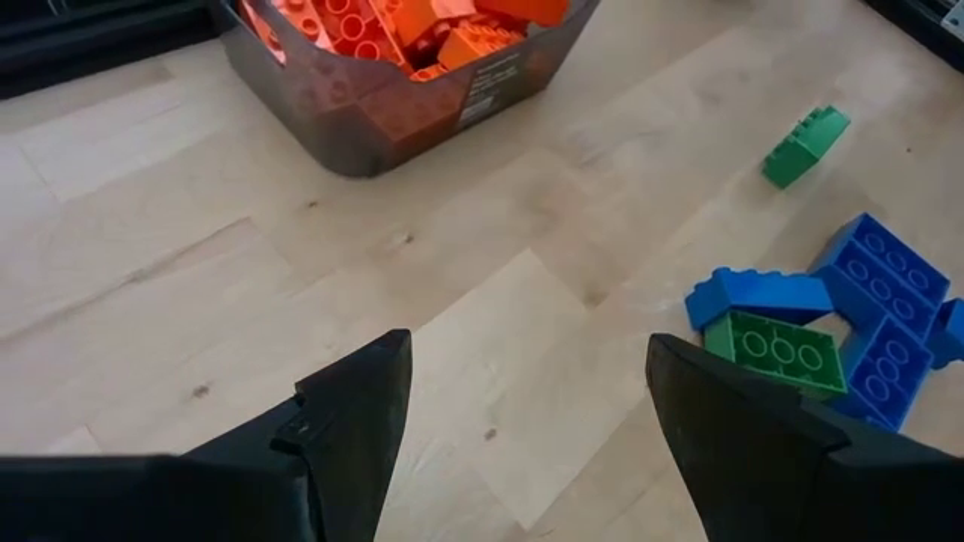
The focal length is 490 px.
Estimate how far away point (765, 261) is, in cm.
30.4
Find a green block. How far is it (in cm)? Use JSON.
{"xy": [785, 351], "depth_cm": 25.2}
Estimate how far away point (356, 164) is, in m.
0.252
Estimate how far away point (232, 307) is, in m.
0.214
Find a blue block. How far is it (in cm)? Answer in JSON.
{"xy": [788, 298], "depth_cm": 25.2}
